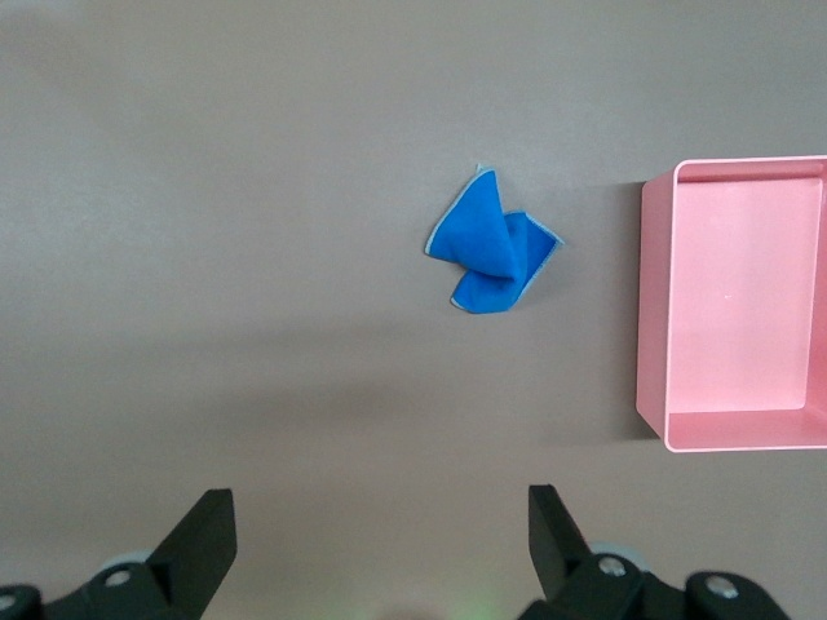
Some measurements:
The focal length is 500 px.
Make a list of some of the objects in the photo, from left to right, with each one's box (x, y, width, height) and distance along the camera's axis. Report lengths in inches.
1. blue cloth: [425, 169, 137, 145], 21.9 in
2. pink plastic bin: [637, 156, 190, 296], 25.2 in

